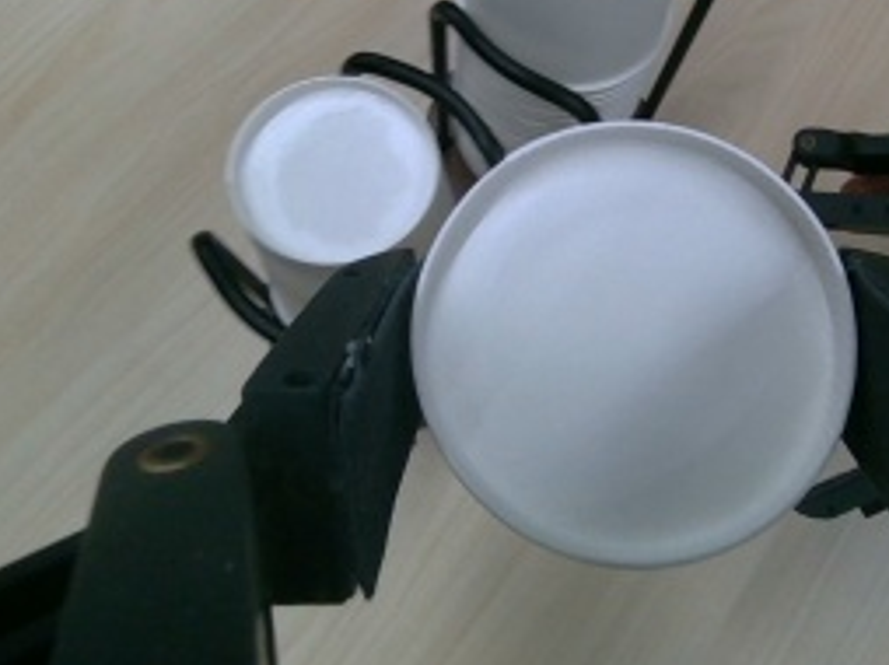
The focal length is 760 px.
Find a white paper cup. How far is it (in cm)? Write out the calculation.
Location: (337, 190)
Edges: (242, 226), (427, 134)
Size in pixels = √((427 - 242)² + (226 - 134)²) = 207 px
True size ≈ 5.2 cm
Depth = focal length × true size / size in pixels = 760 × 5.2 / 207 = 19.1 cm
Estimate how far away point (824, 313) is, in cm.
9.0
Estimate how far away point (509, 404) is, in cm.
8.9
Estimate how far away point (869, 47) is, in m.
0.41
